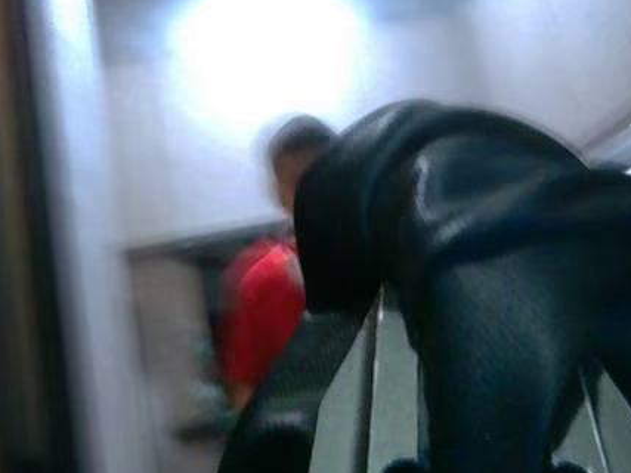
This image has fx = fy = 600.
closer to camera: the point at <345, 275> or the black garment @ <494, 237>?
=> the black garment @ <494, 237>
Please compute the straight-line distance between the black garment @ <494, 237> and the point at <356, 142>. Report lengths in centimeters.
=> 4.2 centimeters
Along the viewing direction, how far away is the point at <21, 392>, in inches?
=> 34.2 inches
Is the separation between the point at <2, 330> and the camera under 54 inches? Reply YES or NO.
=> YES
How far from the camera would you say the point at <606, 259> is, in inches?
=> 3.3 inches
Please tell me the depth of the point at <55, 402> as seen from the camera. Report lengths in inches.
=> 36.0 inches
